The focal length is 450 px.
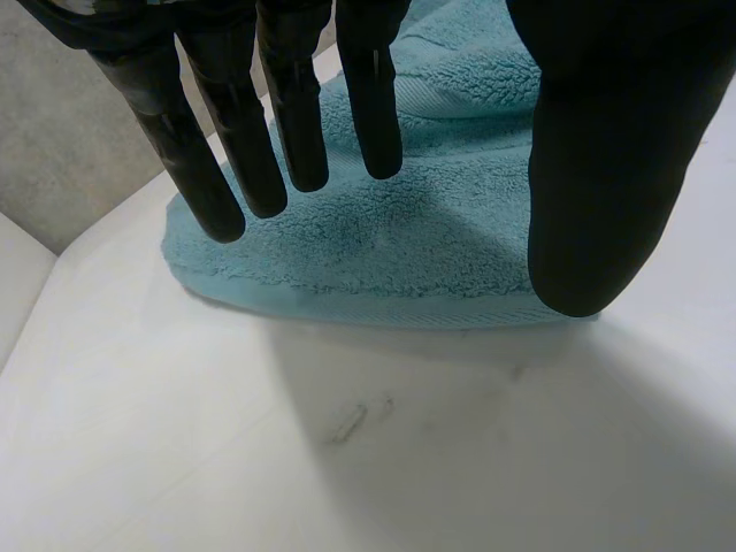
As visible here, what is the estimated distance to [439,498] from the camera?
0.113 metres

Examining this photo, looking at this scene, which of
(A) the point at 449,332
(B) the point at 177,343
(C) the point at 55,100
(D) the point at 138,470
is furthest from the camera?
(C) the point at 55,100

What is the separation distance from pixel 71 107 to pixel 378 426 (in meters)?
0.607

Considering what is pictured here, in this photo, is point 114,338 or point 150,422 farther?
point 114,338

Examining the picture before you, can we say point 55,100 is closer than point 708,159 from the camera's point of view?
No

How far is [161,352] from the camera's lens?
0.799ft

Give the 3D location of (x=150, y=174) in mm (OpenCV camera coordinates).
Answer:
(-298, -144, 612)

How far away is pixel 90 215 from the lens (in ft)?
1.993

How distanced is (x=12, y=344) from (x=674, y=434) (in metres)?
0.510

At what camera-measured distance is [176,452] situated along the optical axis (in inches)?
7.03

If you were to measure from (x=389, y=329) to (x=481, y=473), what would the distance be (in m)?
0.062

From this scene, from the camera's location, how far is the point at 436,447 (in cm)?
12.4

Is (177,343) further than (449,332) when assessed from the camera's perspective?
Yes

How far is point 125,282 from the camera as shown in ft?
1.182

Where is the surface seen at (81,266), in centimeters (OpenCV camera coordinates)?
(-31.1, -1.5, 48.3)

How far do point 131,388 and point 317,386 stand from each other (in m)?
0.128

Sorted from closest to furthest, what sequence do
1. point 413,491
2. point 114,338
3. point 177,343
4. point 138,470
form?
point 413,491
point 138,470
point 177,343
point 114,338

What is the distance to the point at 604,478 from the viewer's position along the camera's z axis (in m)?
0.102

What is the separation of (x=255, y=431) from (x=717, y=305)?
0.490 feet

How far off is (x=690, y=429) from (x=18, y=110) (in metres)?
0.691

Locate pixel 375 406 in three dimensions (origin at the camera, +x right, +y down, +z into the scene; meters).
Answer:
(0.002, 0.040, 0.143)

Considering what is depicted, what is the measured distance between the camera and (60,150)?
22.16 inches

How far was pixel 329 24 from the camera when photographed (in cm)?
61.0
